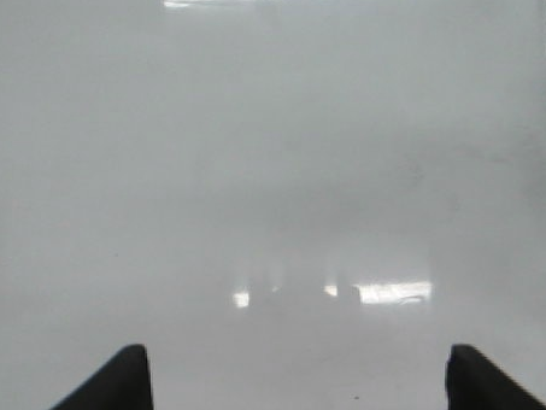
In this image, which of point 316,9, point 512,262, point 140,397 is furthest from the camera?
point 316,9

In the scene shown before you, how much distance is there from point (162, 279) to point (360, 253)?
10.7 cm

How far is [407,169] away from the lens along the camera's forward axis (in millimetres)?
314

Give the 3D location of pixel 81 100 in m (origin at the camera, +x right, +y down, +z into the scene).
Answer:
(-0.103, -0.056, 0.327)

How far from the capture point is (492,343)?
0.303m

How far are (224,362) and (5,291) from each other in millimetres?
122

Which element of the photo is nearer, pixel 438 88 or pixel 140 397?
pixel 140 397

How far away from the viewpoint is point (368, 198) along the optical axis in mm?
315

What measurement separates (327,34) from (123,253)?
16.1cm

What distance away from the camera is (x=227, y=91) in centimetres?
32.4

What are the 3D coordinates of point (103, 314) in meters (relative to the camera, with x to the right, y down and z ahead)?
(-0.090, 0.058, 0.318)

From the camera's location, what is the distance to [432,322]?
1.006 ft

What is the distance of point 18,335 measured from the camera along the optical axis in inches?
12.57

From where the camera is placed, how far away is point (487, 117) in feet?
1.029

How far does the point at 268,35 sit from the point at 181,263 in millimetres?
132

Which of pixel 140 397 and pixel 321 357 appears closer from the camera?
pixel 140 397

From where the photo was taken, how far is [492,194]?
1.016 feet

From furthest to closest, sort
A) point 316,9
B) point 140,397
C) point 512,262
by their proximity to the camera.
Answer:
point 316,9, point 512,262, point 140,397

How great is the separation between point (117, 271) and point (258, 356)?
3.44 inches

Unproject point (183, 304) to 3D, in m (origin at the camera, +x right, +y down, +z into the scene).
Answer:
(-0.047, 0.053, 0.316)

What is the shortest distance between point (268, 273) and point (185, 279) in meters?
0.044

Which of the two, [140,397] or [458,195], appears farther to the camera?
[458,195]

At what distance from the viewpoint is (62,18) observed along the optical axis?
33.2cm
